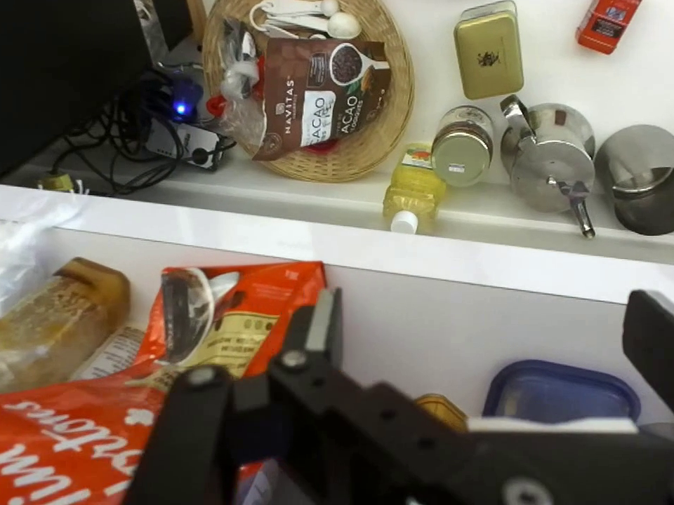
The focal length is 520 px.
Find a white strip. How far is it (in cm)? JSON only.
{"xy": [461, 259], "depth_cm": 28.1}
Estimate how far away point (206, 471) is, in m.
0.08
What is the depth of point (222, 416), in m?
0.10
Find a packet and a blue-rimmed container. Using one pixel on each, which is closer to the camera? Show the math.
Packet: pixel (74, 428), depth ≈ 19.8 cm
Blue-rimmed container: pixel (558, 393), depth ≈ 26.8 cm
Comparison: 19.8 < 26.8
Closer: packet
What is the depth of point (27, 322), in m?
0.27
